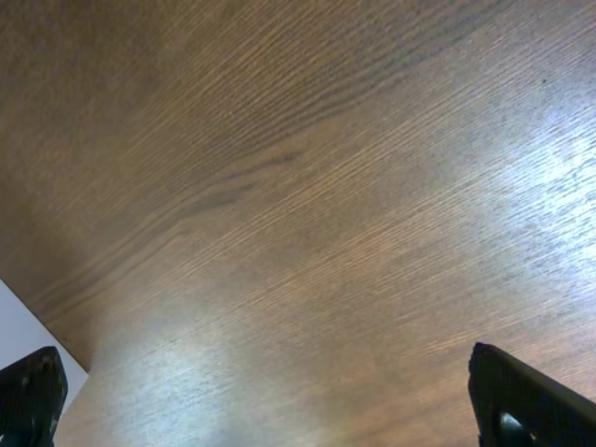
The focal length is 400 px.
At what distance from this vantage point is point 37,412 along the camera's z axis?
79 mm

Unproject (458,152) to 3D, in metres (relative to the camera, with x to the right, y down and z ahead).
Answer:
(0.095, -0.043, 0.251)

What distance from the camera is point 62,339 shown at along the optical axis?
1.144 ft

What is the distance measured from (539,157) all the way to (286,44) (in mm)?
162

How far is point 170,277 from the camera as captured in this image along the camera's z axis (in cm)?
30.7

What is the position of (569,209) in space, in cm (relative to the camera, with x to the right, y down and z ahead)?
(16.6, -0.9, 26.4)

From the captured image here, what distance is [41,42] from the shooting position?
0.763ft

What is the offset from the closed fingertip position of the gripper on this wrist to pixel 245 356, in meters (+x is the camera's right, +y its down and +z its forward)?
(-0.035, 0.079, 0.246)

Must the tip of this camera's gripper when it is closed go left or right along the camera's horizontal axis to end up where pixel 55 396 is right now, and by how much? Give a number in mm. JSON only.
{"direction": "left", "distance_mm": 45}

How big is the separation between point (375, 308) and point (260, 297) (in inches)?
3.42

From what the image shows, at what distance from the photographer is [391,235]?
27.9 cm

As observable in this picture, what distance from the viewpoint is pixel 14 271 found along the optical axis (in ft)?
1.04

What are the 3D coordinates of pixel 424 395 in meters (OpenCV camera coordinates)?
(0.103, 0.143, 0.345)

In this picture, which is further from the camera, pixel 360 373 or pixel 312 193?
pixel 360 373

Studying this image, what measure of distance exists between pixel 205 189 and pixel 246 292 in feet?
0.29

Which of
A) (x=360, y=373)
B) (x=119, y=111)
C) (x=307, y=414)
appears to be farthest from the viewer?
(x=307, y=414)

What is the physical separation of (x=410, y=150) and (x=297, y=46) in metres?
0.09

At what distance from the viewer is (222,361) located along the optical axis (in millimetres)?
345

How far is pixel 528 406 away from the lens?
7.9cm

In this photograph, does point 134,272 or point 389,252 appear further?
point 134,272

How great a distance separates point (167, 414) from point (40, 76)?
31.8 cm

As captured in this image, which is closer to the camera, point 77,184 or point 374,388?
point 77,184

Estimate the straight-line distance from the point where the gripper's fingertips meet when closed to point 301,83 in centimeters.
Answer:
18.4

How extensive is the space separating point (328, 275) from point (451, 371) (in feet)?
0.43

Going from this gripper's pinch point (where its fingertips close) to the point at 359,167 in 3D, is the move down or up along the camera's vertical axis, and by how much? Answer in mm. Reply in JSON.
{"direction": "up", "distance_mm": 70}

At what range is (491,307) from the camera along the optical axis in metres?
0.30

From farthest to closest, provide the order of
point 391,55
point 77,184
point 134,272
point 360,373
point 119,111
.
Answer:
point 360,373
point 134,272
point 77,184
point 119,111
point 391,55
